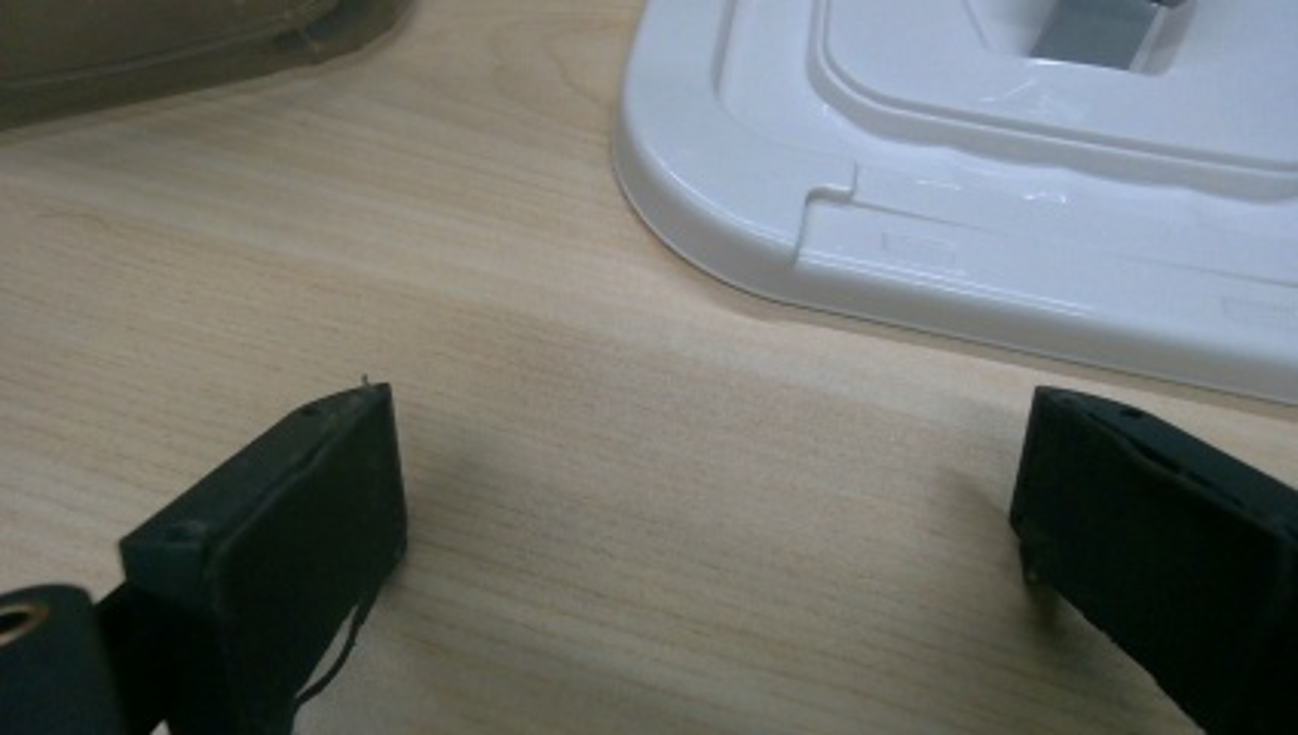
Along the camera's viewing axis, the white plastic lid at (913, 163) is 0.122 metres out.
